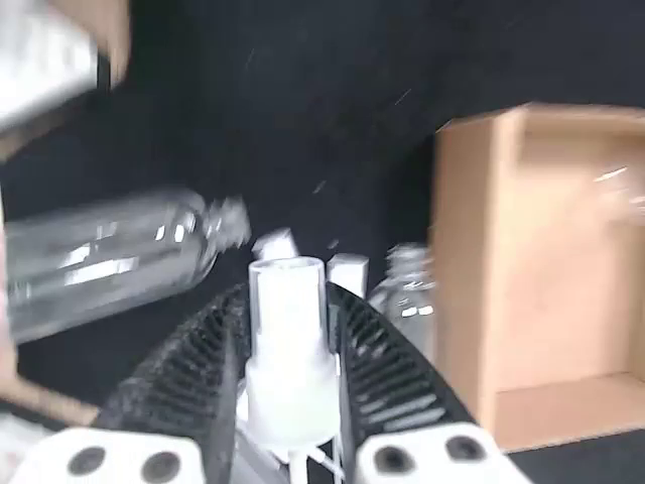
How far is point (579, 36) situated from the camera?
0.28 meters

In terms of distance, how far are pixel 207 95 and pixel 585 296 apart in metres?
0.26

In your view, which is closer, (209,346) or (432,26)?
(209,346)

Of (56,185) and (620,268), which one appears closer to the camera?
(56,185)

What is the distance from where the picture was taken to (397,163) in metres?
0.25

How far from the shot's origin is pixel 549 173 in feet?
0.90

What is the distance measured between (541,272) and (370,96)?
15.1 centimetres

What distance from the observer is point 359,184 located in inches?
9.58

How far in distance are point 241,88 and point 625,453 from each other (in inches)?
13.83

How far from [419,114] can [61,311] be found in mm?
203

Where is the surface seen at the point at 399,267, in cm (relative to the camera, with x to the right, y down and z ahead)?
(4.6, 1.6, 24.9)

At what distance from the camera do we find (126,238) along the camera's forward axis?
0.697 feet

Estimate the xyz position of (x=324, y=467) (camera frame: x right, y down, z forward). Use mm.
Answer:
(5, 124, 250)

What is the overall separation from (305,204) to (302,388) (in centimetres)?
12.7

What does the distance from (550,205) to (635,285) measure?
0.271 feet

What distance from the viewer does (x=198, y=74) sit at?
216 mm

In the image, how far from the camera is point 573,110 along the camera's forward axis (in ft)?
0.92

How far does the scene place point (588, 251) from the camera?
28.8cm

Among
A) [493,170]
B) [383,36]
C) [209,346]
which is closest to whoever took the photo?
[209,346]

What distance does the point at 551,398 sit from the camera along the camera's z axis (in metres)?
0.27

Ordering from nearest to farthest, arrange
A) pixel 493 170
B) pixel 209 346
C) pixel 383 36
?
pixel 209 346 < pixel 493 170 < pixel 383 36

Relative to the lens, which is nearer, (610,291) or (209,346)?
(209,346)

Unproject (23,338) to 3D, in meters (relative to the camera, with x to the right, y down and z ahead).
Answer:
(-0.129, 0.044, 0.204)
